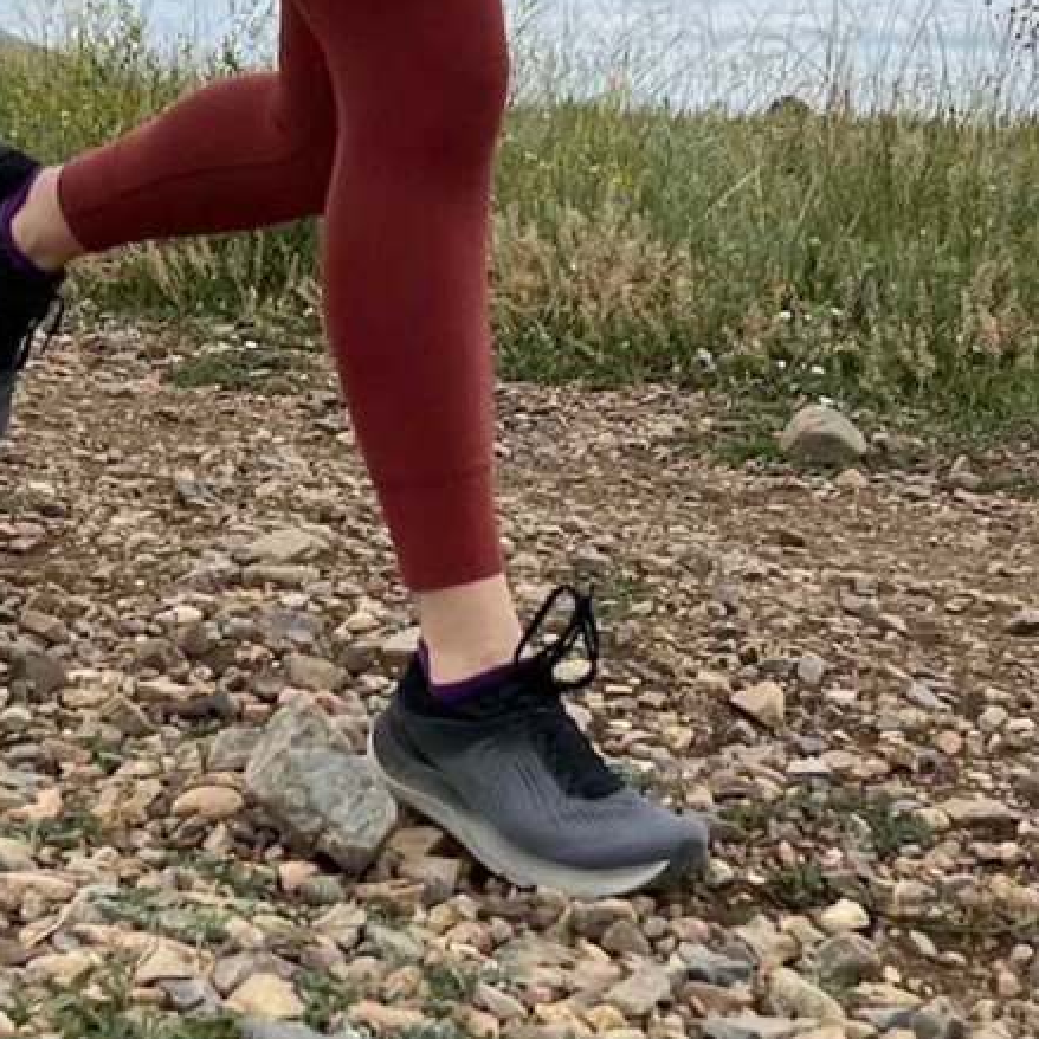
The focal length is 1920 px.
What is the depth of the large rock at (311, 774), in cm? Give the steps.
Endpoints: (262, 729), (379, 853)
Real size ~ 17.4 cm
Apparent size = sqrt((379 - 262)**2 + (853 - 729)**2) = 170 px
Distance = focal length * real size / apparent size = 1920 * 17.4 / 170 = 196.5 cm
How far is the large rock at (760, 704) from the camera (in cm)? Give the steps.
Endpoints: (728, 700), (786, 700)
Real size ~ 7.2 cm
Apparent size = 786 - 728 = 58 px
Distance = focal length * real size / apparent size = 1920 * 7.2 / 58 = 238.3 cm
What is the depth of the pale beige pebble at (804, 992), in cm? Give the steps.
Endpoints: (766, 974), (839, 1021)
Real size ~ 7.7 cm
Apparent size = sqrt((839 - 766)**2 + (1021 - 974)**2) = 87 px
Distance = focal length * real size / apparent size = 1920 * 7.7 / 87 = 169.9 cm
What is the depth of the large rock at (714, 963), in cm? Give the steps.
Endpoints: (675, 954), (752, 973)
Real size ~ 7.2 cm
Apparent size = sqrt((752 - 675)**2 + (973 - 954)**2) = 79 px
Distance = focal length * real size / apparent size = 1920 * 7.2 / 79 = 175.0 cm
